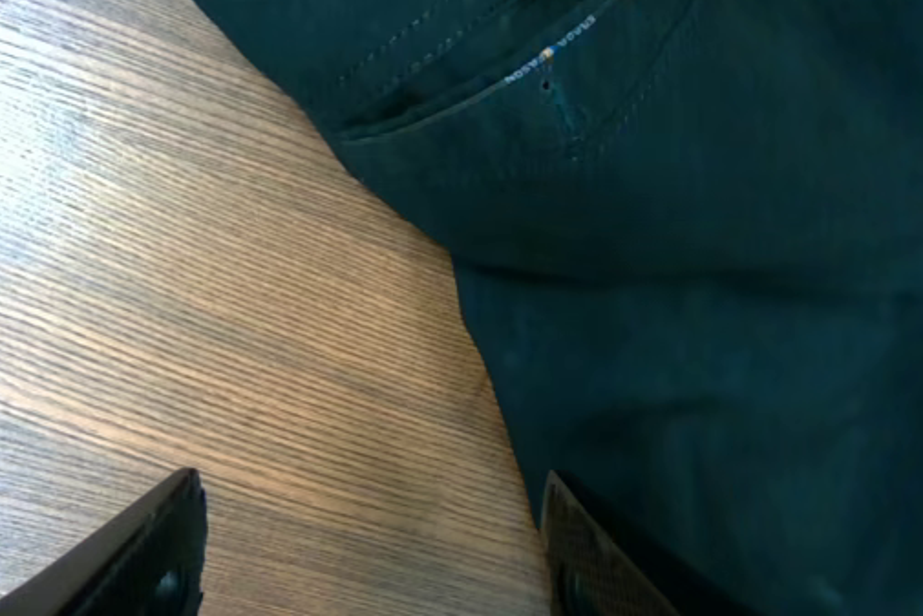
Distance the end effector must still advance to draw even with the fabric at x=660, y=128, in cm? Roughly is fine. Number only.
8

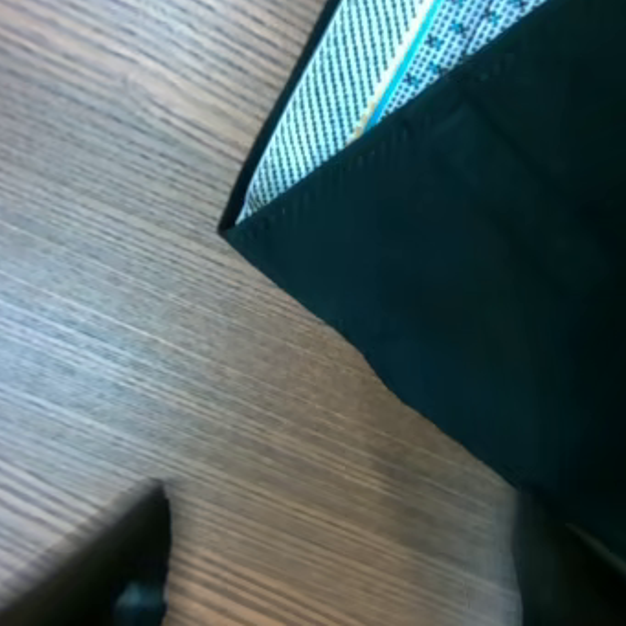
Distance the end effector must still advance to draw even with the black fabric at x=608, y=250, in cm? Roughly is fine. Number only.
4

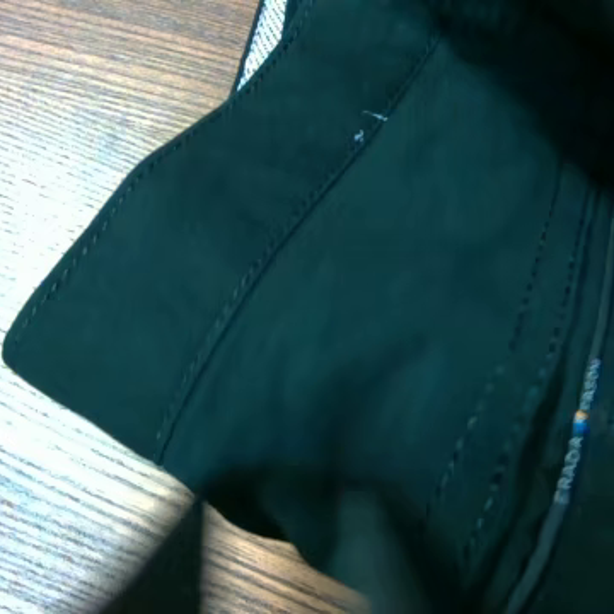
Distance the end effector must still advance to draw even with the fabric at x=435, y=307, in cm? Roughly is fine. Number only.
6

